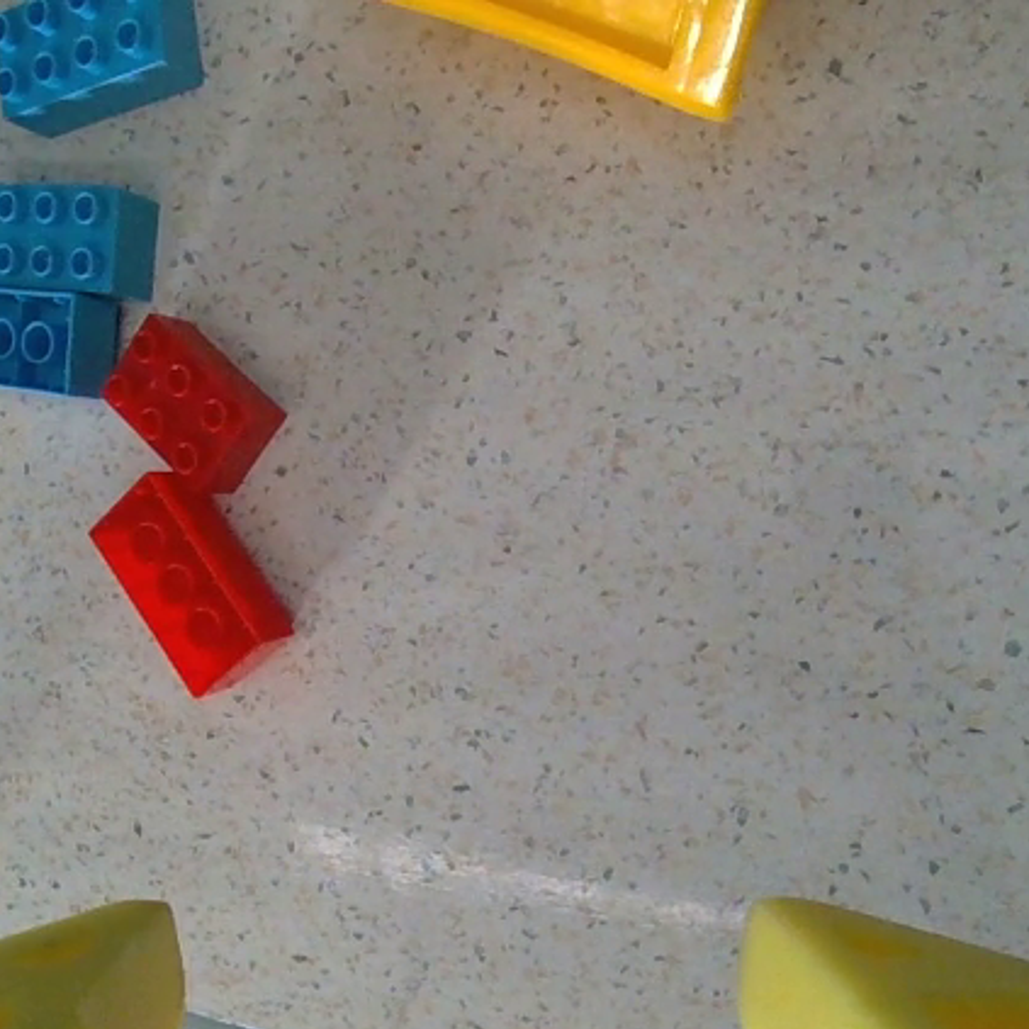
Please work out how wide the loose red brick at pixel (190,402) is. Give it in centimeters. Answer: 3.4 cm
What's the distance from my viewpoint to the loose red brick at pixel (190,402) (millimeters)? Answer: 281 mm
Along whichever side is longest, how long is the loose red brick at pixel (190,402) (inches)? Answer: 2.0 in
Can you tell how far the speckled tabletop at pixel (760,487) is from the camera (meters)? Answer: 0.241 m
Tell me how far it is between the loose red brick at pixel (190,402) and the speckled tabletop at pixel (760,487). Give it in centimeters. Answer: 16.3 cm
